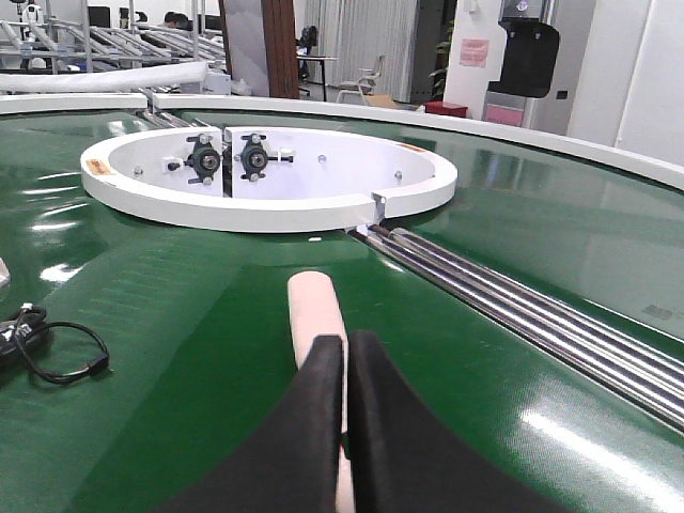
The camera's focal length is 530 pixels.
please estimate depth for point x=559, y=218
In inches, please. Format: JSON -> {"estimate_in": 33.9}
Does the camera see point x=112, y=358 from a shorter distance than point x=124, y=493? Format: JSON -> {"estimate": false}
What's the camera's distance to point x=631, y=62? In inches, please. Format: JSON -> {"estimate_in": 132.5}
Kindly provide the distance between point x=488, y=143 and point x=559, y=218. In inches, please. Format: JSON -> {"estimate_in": 25.8}
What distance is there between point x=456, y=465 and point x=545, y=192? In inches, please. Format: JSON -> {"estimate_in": 40.2}
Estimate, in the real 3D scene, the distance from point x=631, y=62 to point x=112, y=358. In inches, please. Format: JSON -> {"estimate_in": 148.5}
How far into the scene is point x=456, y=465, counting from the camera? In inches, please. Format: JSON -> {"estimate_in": 2.7}
